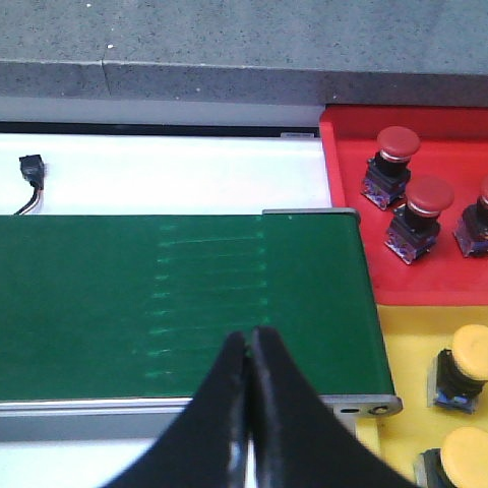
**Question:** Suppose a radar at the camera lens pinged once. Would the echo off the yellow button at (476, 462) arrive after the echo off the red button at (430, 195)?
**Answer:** no

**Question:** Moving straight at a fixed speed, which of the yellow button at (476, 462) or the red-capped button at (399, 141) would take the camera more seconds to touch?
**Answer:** the red-capped button

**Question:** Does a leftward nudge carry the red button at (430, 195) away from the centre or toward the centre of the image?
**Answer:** toward the centre

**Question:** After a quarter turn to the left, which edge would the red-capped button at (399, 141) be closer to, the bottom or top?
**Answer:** top

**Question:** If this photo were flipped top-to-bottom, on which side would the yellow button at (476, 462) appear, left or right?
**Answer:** right

